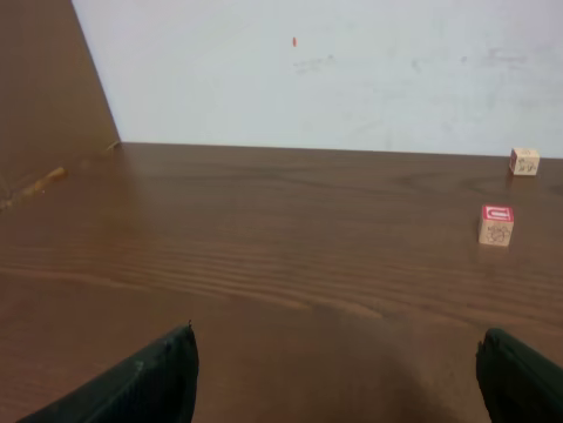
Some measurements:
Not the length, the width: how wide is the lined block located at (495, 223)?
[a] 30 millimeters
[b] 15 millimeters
[a] 30 millimeters
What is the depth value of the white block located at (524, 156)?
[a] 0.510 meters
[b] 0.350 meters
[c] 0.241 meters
[a] 0.510 meters
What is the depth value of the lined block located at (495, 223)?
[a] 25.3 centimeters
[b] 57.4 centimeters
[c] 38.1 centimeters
[c] 38.1 centimeters
